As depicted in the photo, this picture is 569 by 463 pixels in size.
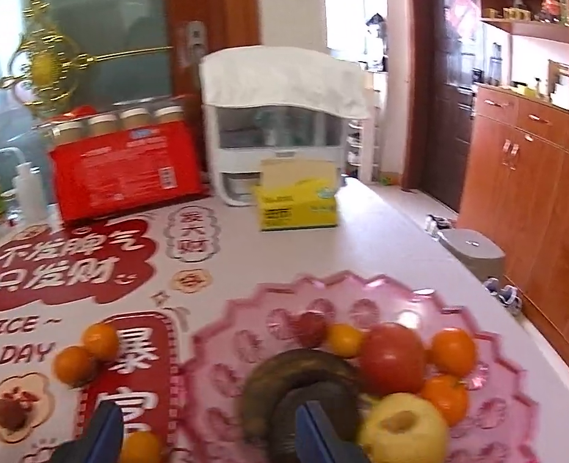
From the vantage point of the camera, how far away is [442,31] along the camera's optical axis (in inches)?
106.43

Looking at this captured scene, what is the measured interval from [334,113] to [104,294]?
19.05 inches

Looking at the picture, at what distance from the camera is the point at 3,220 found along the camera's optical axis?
0.67 m

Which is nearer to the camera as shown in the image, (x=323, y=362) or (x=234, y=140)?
(x=323, y=362)

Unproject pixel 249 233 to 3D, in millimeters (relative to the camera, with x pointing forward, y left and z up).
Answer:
(604, 56, -3)

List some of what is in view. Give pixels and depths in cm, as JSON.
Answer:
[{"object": "small red fruit", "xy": [311, 328], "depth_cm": 31.3}, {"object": "pink scalloped fruit dish", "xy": [507, 374], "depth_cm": 25.9}, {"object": "yellow apple", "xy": [406, 438], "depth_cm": 20.5}, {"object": "single small orange", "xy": [141, 453], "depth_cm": 21.3}, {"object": "large red tomato-like fruit", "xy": [394, 358], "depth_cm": 27.4}]

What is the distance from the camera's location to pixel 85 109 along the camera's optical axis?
64.7 cm

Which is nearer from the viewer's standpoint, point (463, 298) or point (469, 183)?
point (463, 298)

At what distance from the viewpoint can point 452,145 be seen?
2904 mm

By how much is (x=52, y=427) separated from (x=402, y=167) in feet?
11.31

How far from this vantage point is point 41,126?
0.60 meters

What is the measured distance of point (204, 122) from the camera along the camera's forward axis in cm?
75.8

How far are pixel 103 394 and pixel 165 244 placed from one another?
30.4 centimetres

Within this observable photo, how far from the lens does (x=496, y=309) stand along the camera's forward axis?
0.45 metres

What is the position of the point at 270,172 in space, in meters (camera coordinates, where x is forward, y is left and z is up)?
(0.646, 0.021, 0.102)

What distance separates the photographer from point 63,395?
280mm

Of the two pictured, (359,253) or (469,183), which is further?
(469,183)

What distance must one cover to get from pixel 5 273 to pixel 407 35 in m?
3.36
